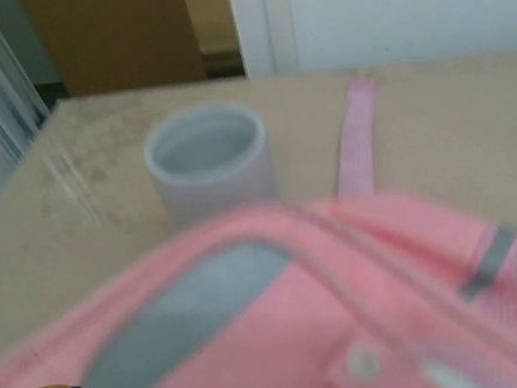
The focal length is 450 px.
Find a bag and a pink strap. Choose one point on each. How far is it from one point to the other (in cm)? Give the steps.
Bag: at (327, 358), depth ≈ 17.9 cm
Pink strap: at (356, 147), depth ≈ 35.8 cm
Offset across the image ≈ 12.3 cm
Depth offset = 35.8 - 17.9 = 17.9 cm
Distance = √(offset across the image² + depth offset²) = √(12.3² + 17.9²) = 21.7 cm
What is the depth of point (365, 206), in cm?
24.8
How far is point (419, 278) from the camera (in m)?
0.20
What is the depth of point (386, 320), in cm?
18.8
